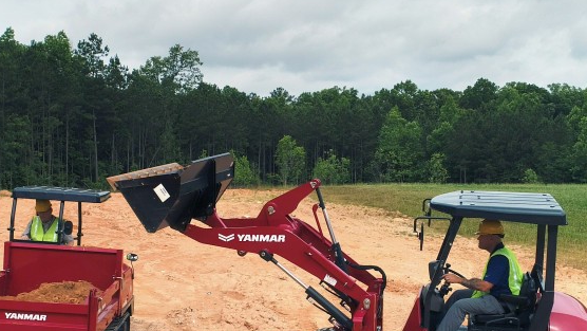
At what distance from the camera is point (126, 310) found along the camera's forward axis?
8.91 meters

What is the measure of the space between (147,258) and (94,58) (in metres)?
46.9

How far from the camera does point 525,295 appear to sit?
5.93m

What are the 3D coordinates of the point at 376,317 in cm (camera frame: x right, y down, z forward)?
(82, 151, 625)

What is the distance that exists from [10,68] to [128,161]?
15155 mm

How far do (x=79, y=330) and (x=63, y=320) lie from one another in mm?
222

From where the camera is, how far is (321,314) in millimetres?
11973

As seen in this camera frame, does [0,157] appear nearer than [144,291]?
No

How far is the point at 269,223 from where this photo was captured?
20.4 ft

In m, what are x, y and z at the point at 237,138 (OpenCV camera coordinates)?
(-6.18, -2.93, 69.21)

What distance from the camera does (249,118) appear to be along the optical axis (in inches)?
2918

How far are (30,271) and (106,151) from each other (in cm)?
5360

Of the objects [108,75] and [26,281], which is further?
[108,75]

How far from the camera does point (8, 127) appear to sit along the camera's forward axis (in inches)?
1904

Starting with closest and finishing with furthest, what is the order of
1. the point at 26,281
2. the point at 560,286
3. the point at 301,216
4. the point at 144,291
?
the point at 26,281 → the point at 144,291 → the point at 560,286 → the point at 301,216

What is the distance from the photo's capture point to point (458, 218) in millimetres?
5956

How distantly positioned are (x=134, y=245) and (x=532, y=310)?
13.1m

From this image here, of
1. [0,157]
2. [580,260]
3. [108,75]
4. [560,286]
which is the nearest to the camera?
[560,286]

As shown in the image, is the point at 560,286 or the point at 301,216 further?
the point at 301,216

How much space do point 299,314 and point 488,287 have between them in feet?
21.2

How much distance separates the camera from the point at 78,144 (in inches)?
2270

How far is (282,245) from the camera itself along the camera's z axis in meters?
6.04

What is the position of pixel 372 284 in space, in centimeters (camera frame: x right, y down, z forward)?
(78, 119, 633)
